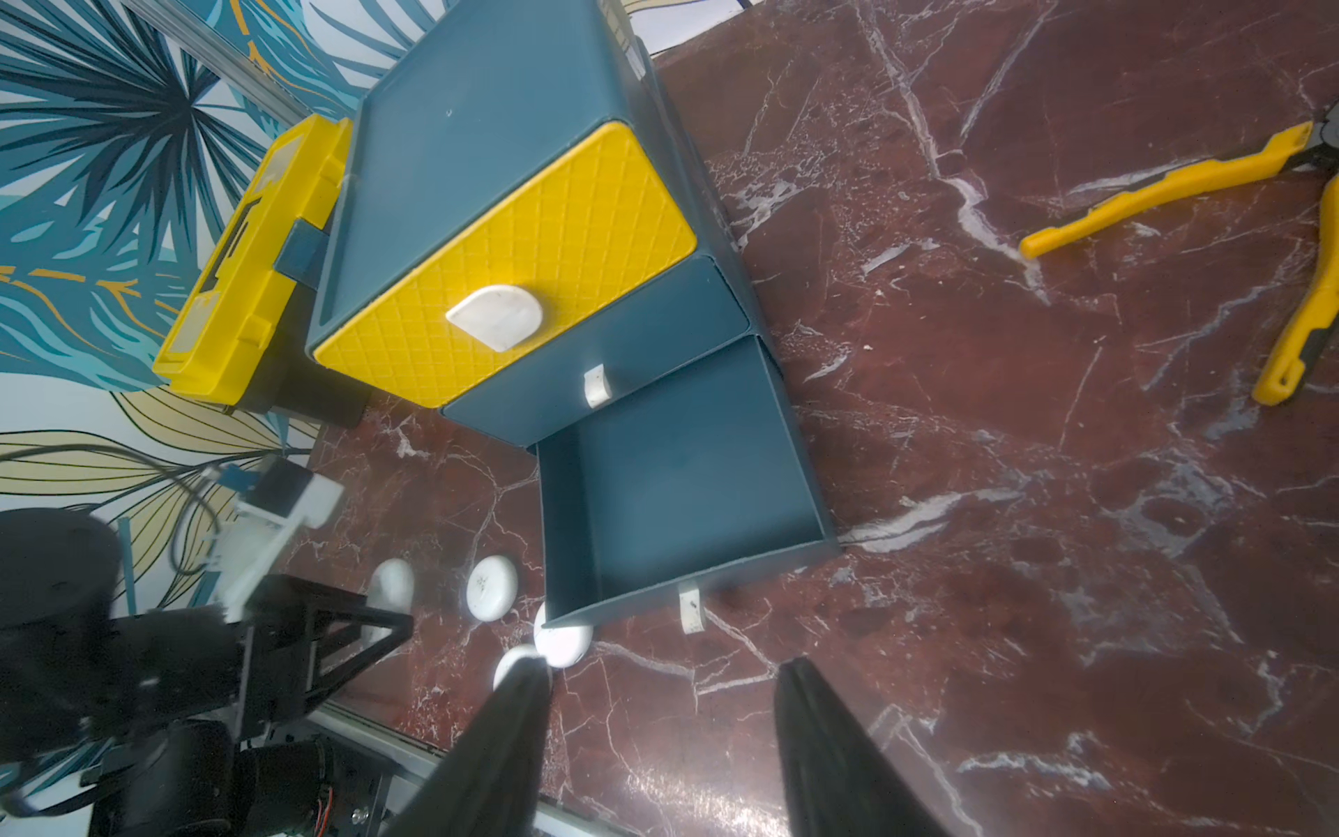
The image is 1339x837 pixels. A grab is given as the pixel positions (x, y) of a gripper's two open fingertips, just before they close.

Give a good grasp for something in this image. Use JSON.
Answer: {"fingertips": [[492, 635], [508, 546]]}

